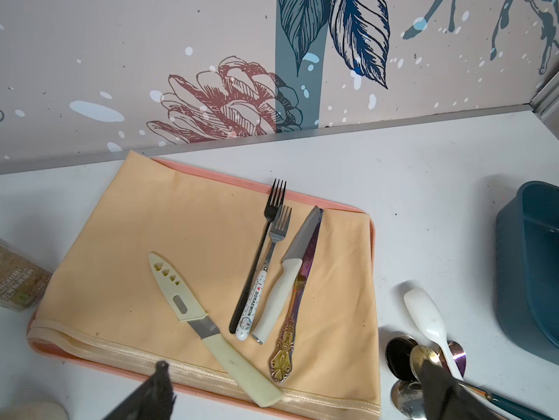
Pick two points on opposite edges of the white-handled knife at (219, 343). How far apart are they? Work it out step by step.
Actual size ≈ 21.7 cm
Edges: (149, 262), (272, 404)
Size in the image = √((272 - 149)² + (404 - 262)²) = 188 px
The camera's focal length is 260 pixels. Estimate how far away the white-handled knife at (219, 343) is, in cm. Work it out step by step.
Depth = focal length · actual size / size in the image = 260 · 21.7 / 188 = 30.0 cm
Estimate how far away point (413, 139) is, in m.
0.514
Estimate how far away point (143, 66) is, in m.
0.375
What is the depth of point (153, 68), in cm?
38.0
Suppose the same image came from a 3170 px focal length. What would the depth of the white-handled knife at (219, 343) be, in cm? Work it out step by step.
Depth = focal length · actual size / size in the image = 3170 · 21.7 / 188 = 365.9 cm
